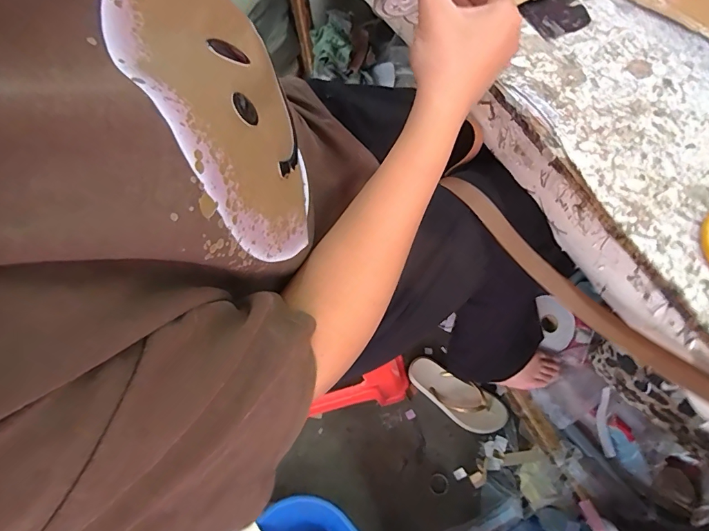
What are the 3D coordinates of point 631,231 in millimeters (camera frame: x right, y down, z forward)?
(267, -33, 379)

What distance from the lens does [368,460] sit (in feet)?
3.212

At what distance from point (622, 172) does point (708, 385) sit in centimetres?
21.5

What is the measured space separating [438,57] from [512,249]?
0.245 metres

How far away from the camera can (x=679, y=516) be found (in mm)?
744

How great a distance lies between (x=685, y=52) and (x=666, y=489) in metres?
0.745

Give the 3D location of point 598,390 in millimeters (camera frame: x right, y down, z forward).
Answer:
(514, 263, 834)

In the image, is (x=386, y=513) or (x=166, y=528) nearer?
(x=166, y=528)

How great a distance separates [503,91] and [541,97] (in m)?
0.043

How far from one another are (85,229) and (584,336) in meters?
0.949

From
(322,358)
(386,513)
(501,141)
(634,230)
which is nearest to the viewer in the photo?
(322,358)

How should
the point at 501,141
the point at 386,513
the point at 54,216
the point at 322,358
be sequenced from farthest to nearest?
the point at 386,513 > the point at 501,141 > the point at 322,358 > the point at 54,216

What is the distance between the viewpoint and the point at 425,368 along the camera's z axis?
1.023m

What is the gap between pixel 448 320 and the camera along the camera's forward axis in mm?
1106

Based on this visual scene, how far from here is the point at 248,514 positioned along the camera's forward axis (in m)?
0.289

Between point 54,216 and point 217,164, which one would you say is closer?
point 54,216

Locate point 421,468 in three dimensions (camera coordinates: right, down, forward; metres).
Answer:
(0.159, 0.474, 0.957)

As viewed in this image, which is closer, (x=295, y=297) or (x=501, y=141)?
(x=295, y=297)

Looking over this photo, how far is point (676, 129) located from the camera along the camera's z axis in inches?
16.82

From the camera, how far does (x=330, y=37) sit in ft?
3.705

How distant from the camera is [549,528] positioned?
2.833 ft

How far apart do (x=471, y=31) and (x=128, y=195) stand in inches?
10.19

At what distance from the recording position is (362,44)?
1191 mm
